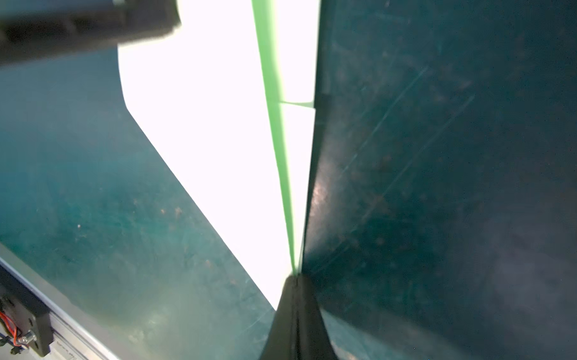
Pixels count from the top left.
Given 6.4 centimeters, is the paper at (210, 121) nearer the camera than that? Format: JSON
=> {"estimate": false}
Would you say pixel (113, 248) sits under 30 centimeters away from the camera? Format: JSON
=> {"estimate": true}
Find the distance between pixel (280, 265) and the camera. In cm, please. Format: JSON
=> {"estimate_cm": 10.1}
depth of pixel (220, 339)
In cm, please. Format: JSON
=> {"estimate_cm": 13.6}
